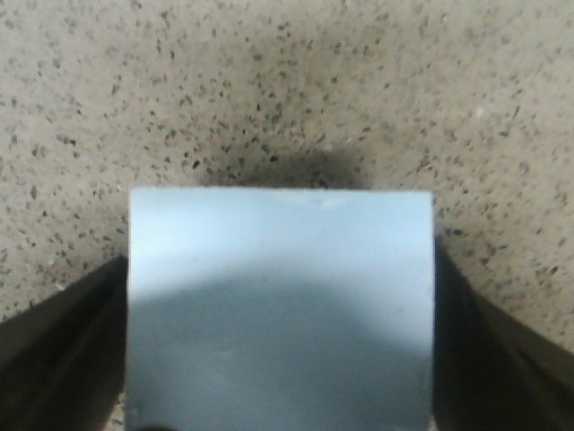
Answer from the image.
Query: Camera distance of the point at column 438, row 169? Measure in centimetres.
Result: Approx. 14.7 cm
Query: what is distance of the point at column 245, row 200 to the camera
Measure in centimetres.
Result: Approx. 8.6 cm
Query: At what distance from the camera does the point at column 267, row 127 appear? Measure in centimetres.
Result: Approx. 14.6 cm
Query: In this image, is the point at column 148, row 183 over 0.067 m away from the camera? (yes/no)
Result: Yes
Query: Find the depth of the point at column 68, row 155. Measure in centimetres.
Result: Approx. 14.4 cm
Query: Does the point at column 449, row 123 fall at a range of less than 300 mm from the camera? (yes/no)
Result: Yes
